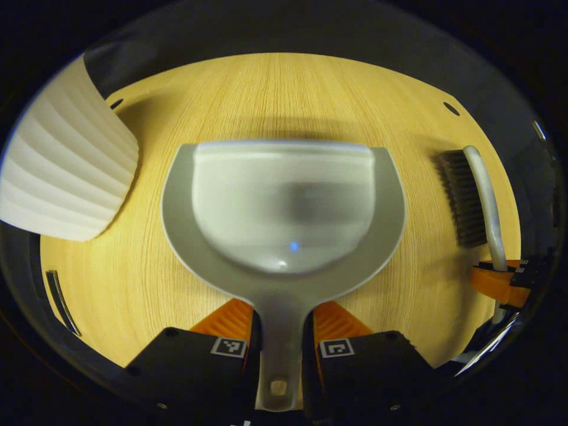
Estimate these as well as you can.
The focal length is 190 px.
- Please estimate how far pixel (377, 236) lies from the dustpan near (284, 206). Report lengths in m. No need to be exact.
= 0.08
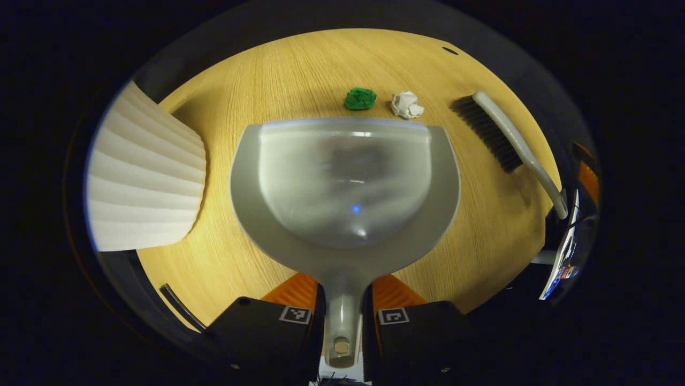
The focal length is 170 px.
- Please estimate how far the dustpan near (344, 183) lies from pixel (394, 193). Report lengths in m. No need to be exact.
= 0.05
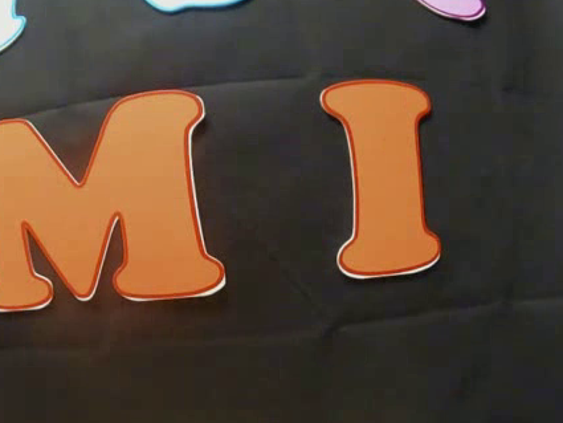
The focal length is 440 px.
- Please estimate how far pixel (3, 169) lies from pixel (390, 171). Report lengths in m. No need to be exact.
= 0.53
